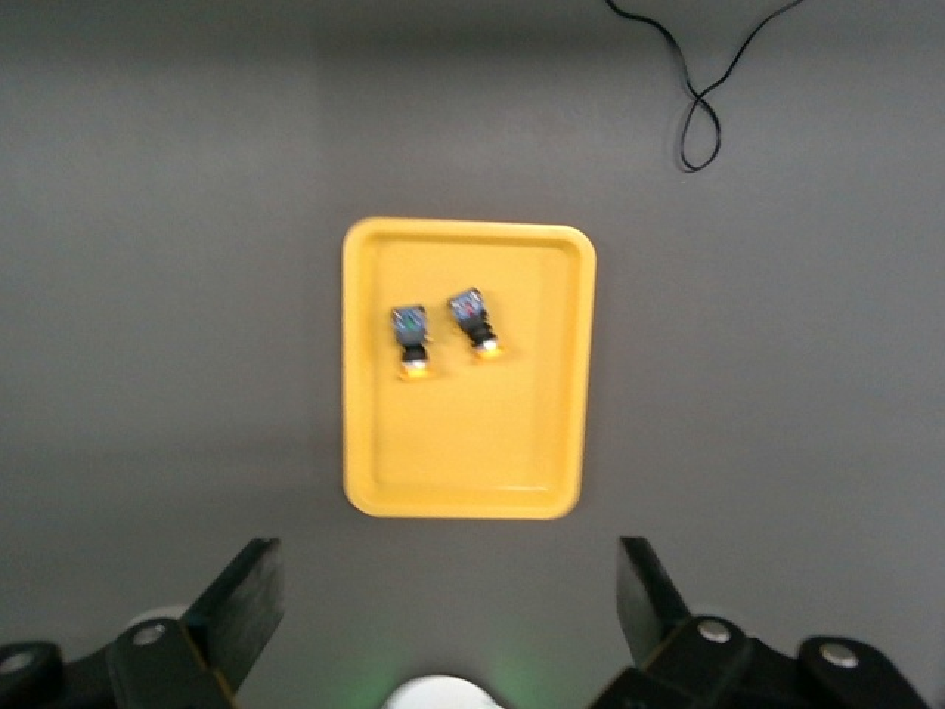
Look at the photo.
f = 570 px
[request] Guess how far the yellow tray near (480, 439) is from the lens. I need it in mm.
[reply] 674
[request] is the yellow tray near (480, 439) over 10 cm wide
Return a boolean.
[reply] True
